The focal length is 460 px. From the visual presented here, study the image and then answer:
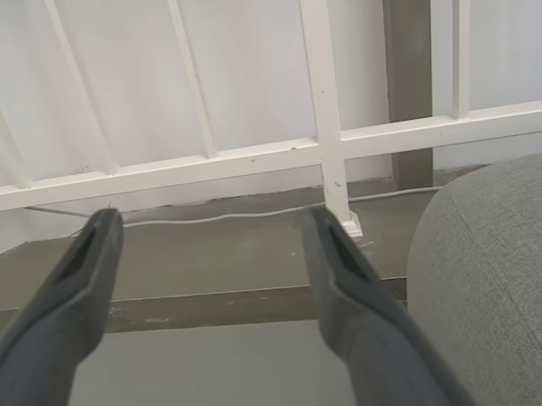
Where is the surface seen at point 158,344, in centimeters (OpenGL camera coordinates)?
(-19.3, -24.3, -75.9)

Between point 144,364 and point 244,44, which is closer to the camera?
point 144,364

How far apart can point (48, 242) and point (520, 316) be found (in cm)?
98.3

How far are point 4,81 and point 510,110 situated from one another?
95.9 cm

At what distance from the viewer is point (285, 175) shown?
102.2 cm

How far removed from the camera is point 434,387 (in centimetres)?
6.9

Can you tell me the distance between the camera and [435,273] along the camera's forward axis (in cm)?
42.6

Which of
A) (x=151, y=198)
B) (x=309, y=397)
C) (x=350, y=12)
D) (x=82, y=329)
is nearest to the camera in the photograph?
(x=82, y=329)

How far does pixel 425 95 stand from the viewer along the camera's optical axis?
90.1 centimetres

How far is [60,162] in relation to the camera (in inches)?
40.66

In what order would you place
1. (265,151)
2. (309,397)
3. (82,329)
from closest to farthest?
(82,329) < (309,397) < (265,151)

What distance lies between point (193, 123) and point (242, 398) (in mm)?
589

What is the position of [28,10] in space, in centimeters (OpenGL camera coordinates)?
(-51.5, 41.3, -87.5)

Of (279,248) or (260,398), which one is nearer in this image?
(260,398)

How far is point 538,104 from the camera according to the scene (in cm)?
73.5

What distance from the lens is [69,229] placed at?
1.028 meters

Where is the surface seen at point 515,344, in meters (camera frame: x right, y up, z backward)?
(0.150, -0.088, -0.309)

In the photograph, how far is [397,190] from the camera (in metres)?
0.958

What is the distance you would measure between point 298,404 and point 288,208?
408mm

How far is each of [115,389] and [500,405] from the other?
0.569m

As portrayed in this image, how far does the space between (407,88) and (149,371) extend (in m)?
0.687

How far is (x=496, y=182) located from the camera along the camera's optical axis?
430 mm

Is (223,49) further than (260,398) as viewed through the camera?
Yes
